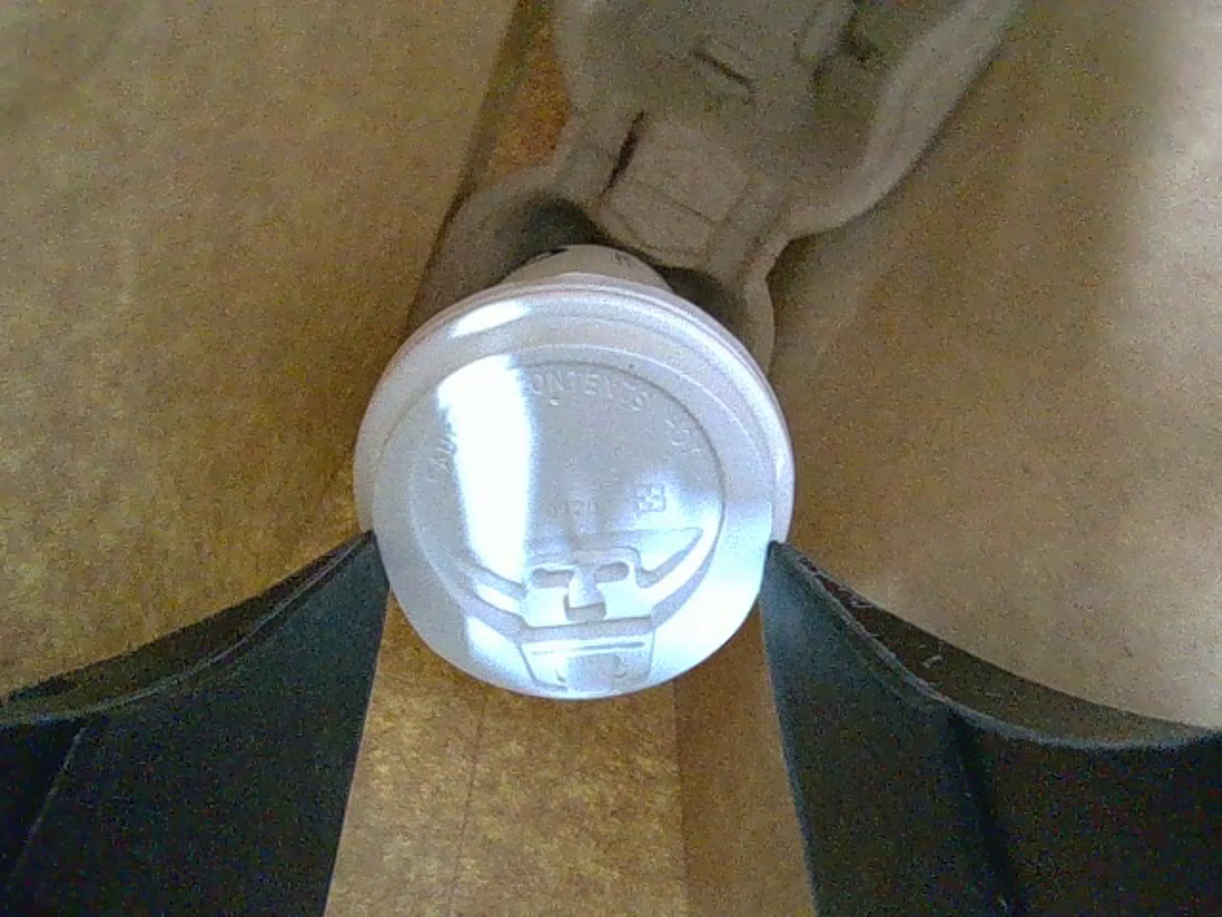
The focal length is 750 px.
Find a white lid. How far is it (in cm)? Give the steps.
Pixel: (575, 463)
Endpoints: (491, 290), (668, 678)
Apparent span = sqrt((668 - 491)**2 + (678 - 290)**2) = 426 px
Actual span ~ 8.3 cm
Depth = focal length * actual span / apparent span = 750 * 8.3 / 426 = 14.6 cm
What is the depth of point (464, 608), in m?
0.145
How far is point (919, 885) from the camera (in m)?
0.076
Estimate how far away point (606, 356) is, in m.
0.127
